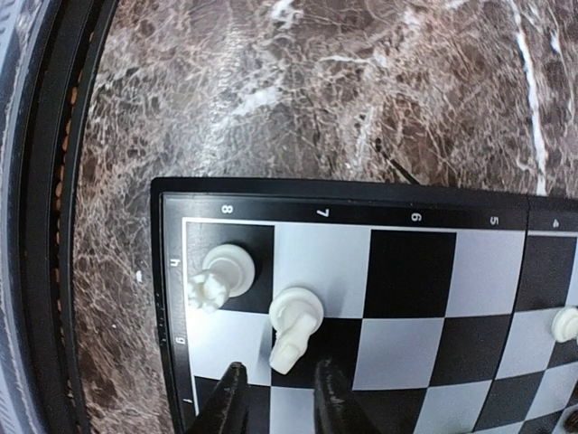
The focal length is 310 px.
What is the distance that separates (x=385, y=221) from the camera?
97mm

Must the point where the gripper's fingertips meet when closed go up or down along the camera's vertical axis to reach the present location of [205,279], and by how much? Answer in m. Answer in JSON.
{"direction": "up", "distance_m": 0.036}

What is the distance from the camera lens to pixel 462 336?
0.098 m

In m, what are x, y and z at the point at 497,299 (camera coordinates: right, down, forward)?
(0.082, 0.031, 0.095)

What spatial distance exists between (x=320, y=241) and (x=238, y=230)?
0.089 ft

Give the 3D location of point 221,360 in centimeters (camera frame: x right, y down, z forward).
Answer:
(-2.3, 5.5, 10.9)

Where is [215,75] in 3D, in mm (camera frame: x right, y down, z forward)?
(-26, -57, 114)

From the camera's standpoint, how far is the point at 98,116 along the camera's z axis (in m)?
0.121

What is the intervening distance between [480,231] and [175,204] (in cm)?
10.9

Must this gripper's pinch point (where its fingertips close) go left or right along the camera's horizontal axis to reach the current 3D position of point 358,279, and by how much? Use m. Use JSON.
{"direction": "right", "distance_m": 0.026}

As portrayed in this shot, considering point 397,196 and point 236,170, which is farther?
point 236,170

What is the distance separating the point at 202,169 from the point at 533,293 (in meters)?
0.144

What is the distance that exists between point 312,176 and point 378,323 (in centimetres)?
5.9

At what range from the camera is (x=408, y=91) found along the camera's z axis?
107 millimetres

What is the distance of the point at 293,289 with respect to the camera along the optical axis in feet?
0.336

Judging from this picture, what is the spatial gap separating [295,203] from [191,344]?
0.067 m

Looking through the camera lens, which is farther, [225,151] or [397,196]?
[225,151]

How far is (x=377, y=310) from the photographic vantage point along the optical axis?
0.101 metres

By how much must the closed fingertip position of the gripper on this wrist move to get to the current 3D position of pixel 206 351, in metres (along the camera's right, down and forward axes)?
(-0.029, -0.001, 0.016)

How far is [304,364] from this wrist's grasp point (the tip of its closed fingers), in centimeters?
1.5

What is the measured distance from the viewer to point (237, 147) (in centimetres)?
11.6

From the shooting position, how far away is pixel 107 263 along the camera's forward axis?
12.8 cm

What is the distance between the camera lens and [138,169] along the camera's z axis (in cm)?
12.2

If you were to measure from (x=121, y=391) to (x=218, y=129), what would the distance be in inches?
5.76
